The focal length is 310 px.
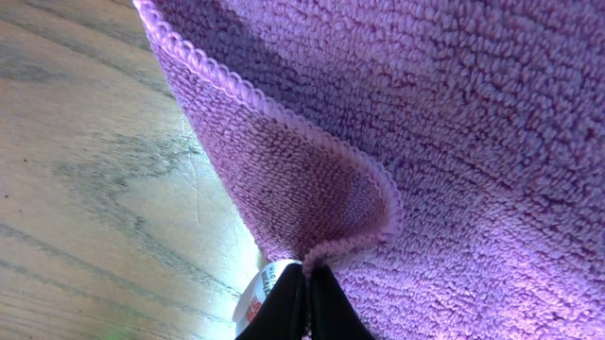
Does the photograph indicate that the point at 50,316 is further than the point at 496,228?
Yes

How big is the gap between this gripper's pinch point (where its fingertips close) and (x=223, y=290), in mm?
38

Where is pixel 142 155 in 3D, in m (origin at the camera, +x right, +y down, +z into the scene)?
(-0.050, -0.005, 0.094)

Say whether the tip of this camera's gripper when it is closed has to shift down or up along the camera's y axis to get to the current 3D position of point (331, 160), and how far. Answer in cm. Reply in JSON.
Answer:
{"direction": "up", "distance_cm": 3.7}

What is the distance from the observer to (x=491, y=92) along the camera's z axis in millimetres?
73

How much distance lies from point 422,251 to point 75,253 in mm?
124

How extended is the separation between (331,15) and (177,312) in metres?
0.121

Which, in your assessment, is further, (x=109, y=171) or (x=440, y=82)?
(x=109, y=171)

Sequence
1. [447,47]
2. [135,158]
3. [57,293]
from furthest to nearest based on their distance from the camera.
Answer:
1. [57,293]
2. [135,158]
3. [447,47]

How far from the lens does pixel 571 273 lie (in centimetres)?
9.3

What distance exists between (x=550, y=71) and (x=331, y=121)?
2.06 inches

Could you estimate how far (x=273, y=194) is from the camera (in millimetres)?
88

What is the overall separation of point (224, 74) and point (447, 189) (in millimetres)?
66

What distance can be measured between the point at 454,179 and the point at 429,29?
0.129ft

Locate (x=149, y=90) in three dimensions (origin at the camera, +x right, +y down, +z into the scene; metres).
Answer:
(-0.043, -0.023, 0.086)

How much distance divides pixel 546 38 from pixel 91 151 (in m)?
0.127

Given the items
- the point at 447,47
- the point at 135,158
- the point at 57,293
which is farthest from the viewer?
the point at 57,293

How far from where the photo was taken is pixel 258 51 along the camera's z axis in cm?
7.6

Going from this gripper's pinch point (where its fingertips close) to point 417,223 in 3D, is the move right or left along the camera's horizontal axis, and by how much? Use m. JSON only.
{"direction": "right", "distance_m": 0.034}

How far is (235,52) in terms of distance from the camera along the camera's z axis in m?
0.076

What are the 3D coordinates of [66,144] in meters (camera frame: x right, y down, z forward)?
(-0.074, -0.008, 0.095)

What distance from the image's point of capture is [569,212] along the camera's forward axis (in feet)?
0.281

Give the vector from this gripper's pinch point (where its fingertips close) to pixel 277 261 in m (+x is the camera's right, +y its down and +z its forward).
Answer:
(-0.008, -0.005, 0.003)

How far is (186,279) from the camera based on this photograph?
115mm

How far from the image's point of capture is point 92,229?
108 mm

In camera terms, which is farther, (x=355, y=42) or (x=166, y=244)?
(x=166, y=244)

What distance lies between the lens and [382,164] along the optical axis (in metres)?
0.082
